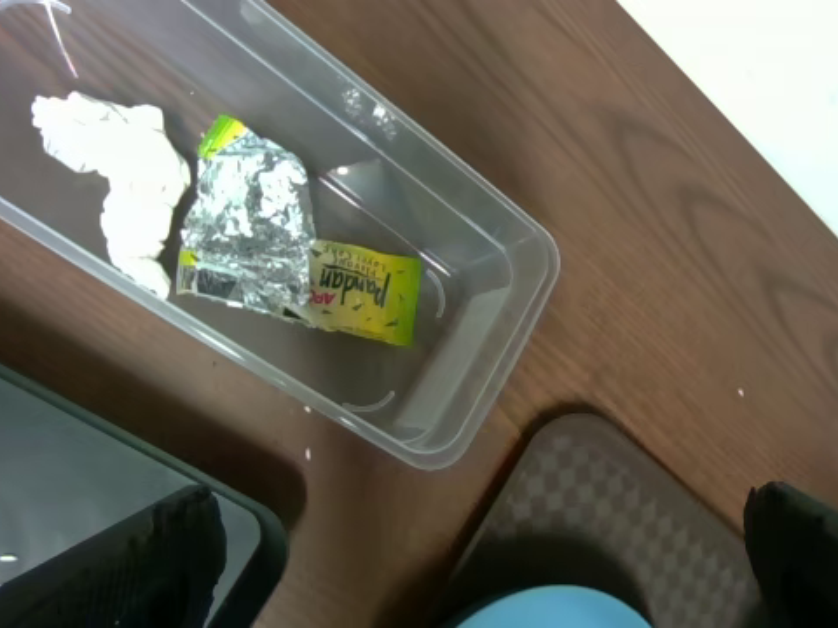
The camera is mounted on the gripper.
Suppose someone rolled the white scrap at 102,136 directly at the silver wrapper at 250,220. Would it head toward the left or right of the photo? Right
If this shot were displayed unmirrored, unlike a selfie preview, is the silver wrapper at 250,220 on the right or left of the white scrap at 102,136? Right
